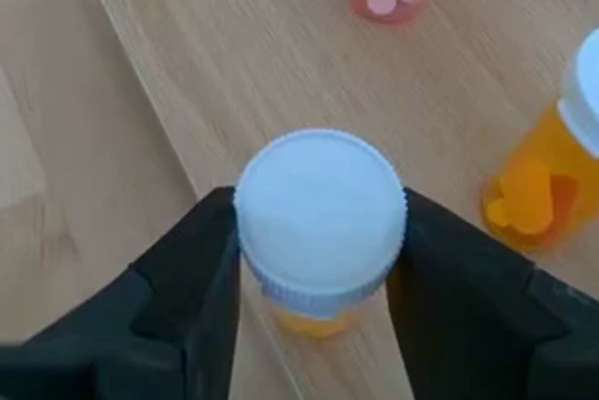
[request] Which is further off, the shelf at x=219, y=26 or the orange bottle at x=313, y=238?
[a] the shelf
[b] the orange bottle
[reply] [a] the shelf
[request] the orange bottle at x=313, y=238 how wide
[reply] 1.0 inches
